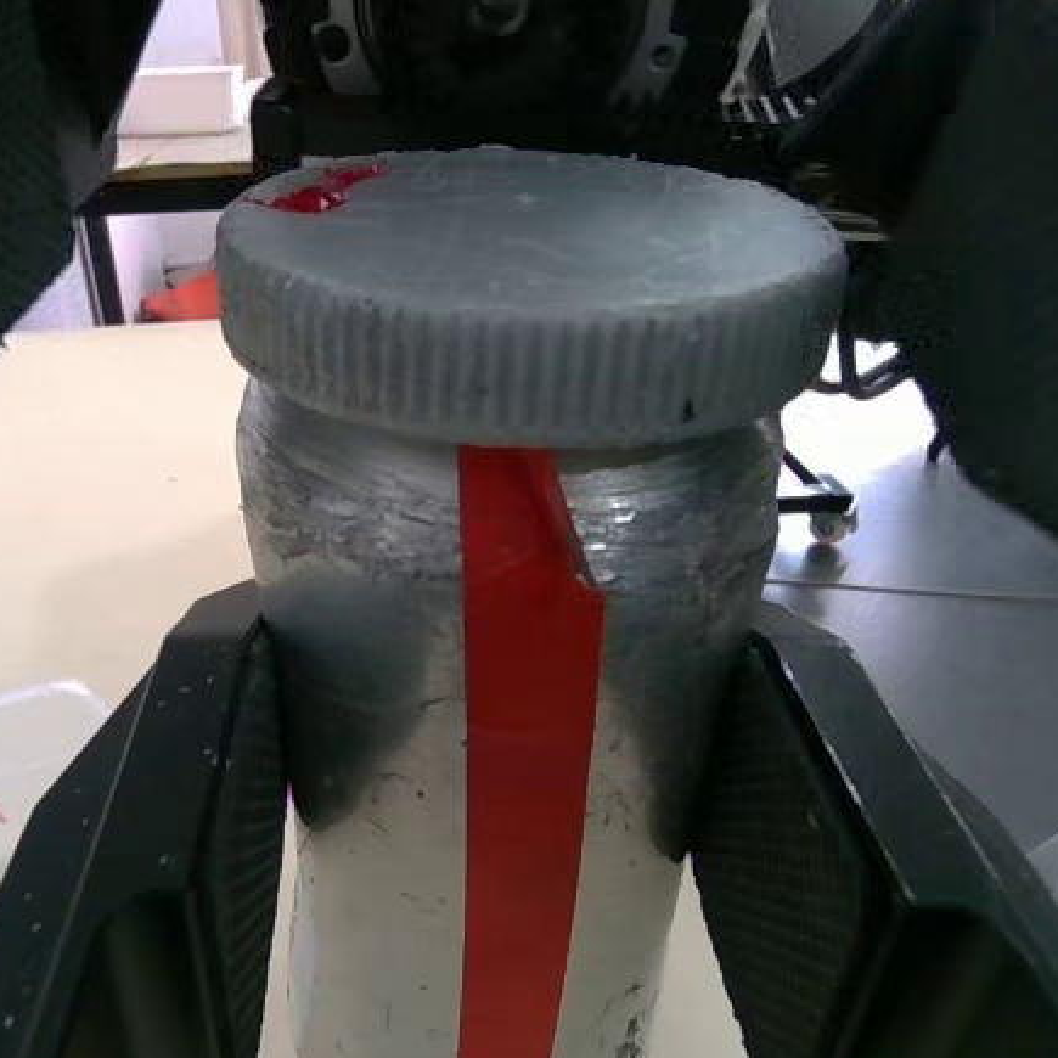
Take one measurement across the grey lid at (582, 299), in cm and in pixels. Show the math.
True span ~ 4.3 cm
Endpoints: (222, 286), (837, 309)
Apparent span = sqrt((837 - 222)**2 + (309 - 286)**2) = 615 px
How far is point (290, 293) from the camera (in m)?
0.062
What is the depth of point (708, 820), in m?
0.084
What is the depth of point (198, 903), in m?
0.060
